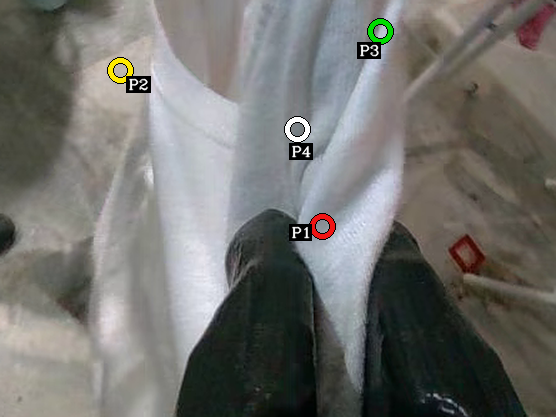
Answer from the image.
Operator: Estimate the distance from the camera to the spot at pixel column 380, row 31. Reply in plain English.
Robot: The spot at pixel column 380, row 31 sits about 83 mm away.
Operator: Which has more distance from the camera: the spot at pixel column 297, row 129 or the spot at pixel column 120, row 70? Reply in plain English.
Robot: I think the spot at pixel column 120, row 70.
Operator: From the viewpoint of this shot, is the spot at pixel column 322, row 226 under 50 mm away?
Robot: no
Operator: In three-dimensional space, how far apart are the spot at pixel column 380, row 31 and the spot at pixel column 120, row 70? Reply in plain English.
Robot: Straight line: 982 mm.
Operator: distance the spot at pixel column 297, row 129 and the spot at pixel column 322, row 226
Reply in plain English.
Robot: Looks like 26 mm.
